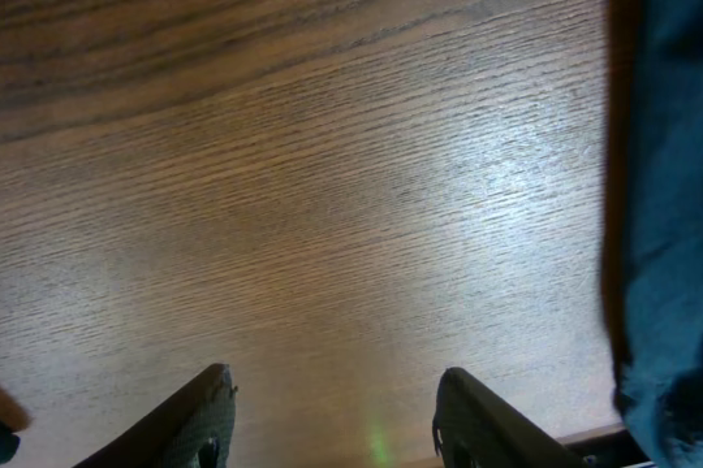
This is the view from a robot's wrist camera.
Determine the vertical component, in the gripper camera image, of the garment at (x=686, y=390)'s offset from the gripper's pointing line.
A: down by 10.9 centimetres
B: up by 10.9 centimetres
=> A: down by 10.9 centimetres
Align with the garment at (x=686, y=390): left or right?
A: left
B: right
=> B: right
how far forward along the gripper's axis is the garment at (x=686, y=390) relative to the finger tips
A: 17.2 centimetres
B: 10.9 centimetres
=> B: 10.9 centimetres
